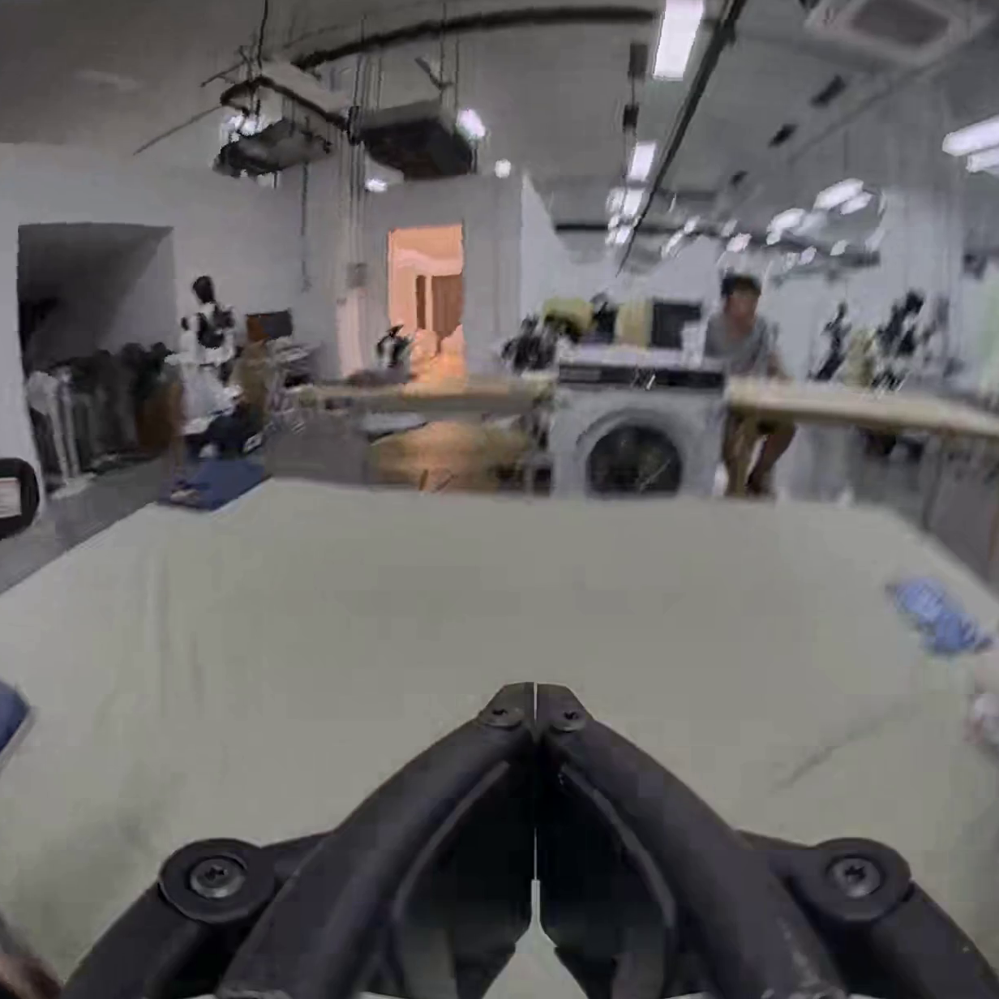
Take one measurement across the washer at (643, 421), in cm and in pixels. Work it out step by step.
True span ≈ 59.2 cm
Edges: (550, 421), (722, 421)
Span in pixels = 722 - 550 = 172 px
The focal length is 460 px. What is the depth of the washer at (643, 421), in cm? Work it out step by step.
Distance from the camera = focal length * true span / span in pixels = 460 * 59.2 / 172 = 158.3 cm
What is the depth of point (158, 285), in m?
3.603
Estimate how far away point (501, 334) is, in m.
6.200
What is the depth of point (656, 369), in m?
1.447
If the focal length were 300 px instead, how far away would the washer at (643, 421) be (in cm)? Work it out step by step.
Distance from the camera = focal length * true span / span in pixels = 300 * 59.2 / 172 = 103.3 cm
